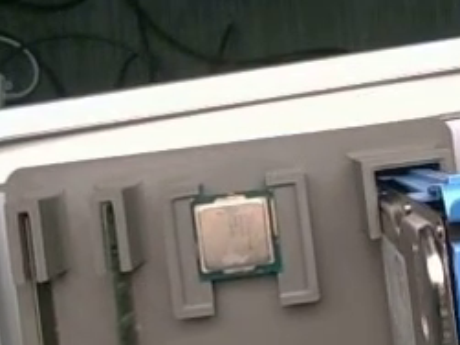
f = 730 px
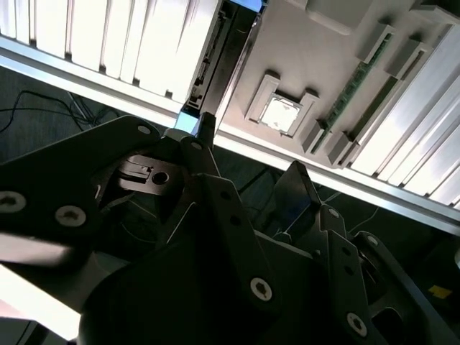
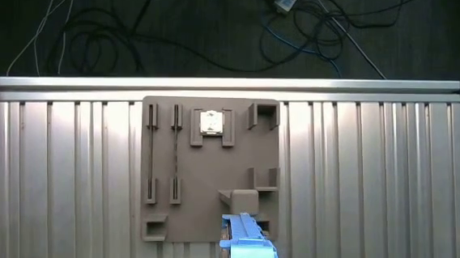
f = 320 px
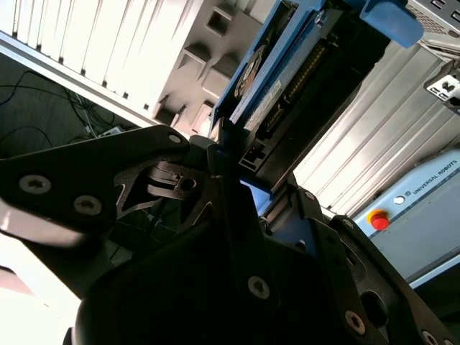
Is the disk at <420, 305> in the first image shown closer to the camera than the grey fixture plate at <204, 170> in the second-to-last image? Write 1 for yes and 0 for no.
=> 1
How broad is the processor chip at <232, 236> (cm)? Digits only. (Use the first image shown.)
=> 3.5
